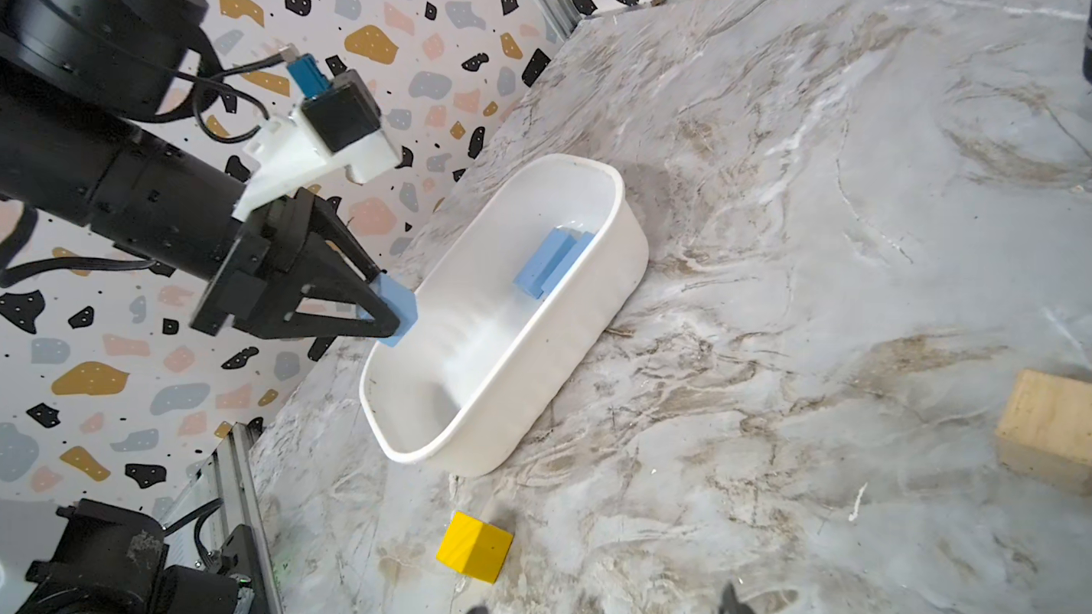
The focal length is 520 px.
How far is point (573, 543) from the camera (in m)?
0.309
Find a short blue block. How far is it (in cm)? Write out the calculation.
Position in the image: (555, 244)
Edge pixels: (525, 291), (567, 231)
Apparent size = sqrt((567 - 525)^2 + (291 - 231)^2) = 73 px
Real size: about 6.2 cm
Distance from the camera = focal length * real size / apparent size = 520 * 6.2 / 73 = 44.2 cm
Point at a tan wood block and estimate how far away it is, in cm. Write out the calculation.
Position in the image: (1056, 423)
Edge pixels: (1038, 478), (1070, 379)
Apparent size = sqrt((1070 - 1038)^2 + (478 - 379)^2) = 104 px
Real size: about 3.7 cm
Distance from the camera = focal length * real size / apparent size = 520 * 3.7 / 104 = 18.5 cm
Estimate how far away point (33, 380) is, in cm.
56.9
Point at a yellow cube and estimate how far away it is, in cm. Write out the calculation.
Position in the image: (474, 544)
Edge pixels: (444, 536), (504, 561)
Apparent size = sqrt((504 - 444)^2 + (561 - 536)^2) = 65 px
Real size: about 4.0 cm
Distance from the camera = focal length * real size / apparent size = 520 * 4.0 / 65 = 32.0 cm
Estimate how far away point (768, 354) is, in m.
0.302
